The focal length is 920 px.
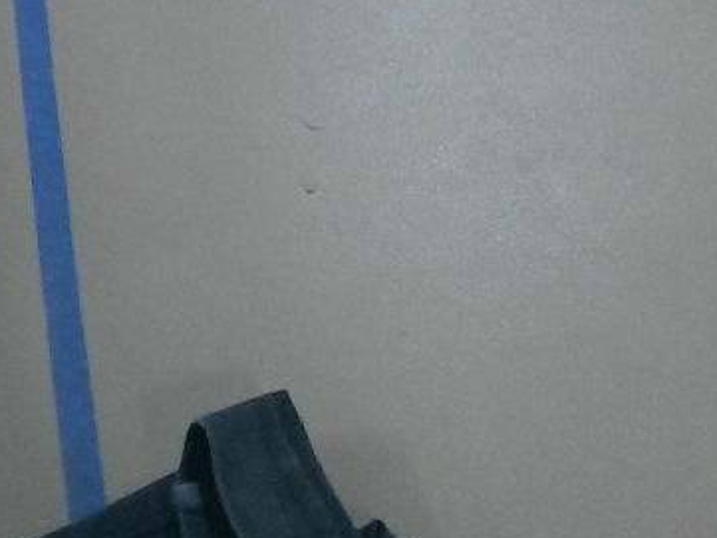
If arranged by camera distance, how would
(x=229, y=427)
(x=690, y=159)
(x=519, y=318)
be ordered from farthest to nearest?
1. (x=690, y=159)
2. (x=519, y=318)
3. (x=229, y=427)

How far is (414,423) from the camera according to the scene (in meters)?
0.242

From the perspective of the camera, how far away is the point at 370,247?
261mm

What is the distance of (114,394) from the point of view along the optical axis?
0.241 m

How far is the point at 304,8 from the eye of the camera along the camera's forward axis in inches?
11.45

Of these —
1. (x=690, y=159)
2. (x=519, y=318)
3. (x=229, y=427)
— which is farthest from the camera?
(x=690, y=159)

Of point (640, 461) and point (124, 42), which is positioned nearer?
point (640, 461)

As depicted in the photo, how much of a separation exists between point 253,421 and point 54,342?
0.061 meters

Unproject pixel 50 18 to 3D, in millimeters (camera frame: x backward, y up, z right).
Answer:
(-285, 78, -96)

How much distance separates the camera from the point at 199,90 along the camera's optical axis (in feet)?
0.912

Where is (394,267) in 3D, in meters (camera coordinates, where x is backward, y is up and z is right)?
(-0.259, 0.001, 0.010)

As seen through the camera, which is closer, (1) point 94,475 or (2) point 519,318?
(1) point 94,475

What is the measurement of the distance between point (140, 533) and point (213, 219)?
0.293 ft

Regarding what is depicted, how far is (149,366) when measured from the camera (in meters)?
0.245

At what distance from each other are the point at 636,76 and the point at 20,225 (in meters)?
0.189

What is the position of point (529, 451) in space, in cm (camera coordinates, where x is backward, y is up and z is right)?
(-24.1, -4.8, 4.5)

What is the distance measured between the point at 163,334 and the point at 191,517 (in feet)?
0.171

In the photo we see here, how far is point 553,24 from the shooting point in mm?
293

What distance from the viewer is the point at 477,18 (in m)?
0.293

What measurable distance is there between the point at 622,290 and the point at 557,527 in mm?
69

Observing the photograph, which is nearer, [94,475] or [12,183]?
[94,475]

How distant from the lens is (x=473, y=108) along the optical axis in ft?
0.919
